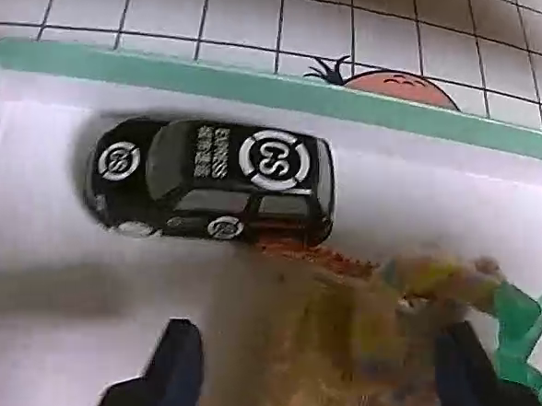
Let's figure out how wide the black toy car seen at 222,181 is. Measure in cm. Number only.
3.4
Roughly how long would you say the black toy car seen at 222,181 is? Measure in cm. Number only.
7.1
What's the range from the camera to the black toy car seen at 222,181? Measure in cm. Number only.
15.3
